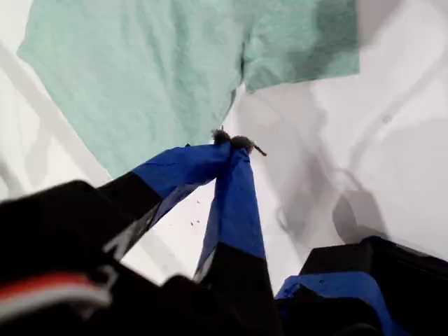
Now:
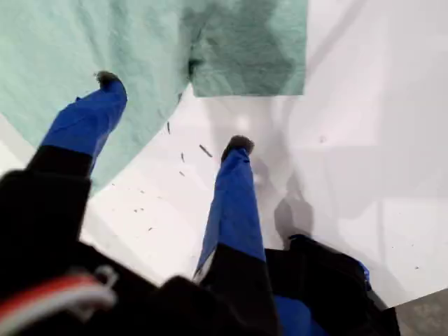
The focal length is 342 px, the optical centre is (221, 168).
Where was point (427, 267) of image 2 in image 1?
out of view
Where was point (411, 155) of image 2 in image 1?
out of view
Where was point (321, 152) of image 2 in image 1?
[385, 134]
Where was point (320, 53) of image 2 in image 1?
[371, 28]
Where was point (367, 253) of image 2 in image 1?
out of view
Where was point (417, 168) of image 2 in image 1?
out of view
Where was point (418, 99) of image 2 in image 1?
out of view
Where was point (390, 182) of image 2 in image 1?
out of view
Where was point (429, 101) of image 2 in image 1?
out of view
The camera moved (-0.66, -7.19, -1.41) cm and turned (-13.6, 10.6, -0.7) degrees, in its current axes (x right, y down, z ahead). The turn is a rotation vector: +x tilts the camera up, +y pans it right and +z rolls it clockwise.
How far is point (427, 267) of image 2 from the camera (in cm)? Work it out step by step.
Match in image 1: out of view, so can't triangulate
Depth by eye: about 28.4 cm
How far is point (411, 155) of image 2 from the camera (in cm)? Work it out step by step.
Match in image 1: out of view, so can't triangulate
Depth by eye: about 24.7 cm
